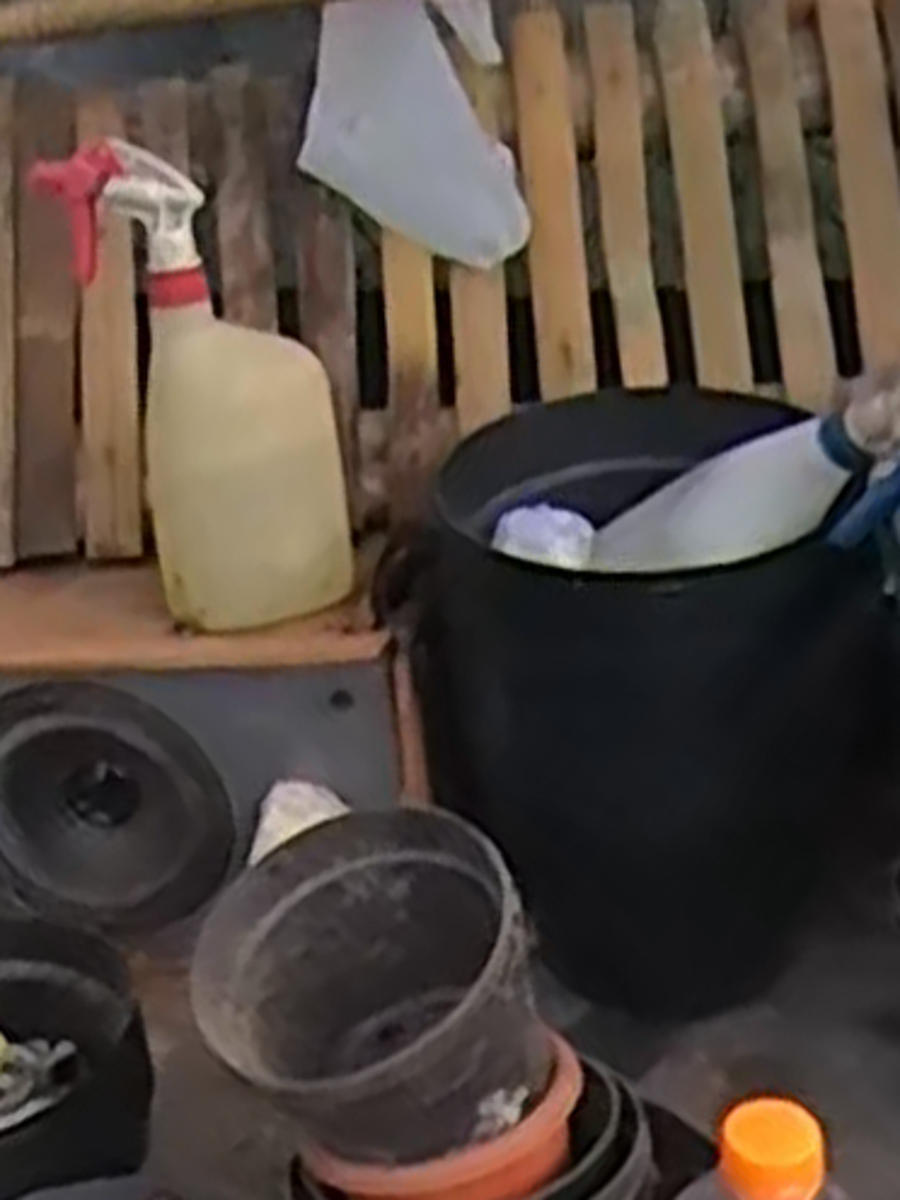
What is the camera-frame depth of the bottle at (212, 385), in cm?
100.0
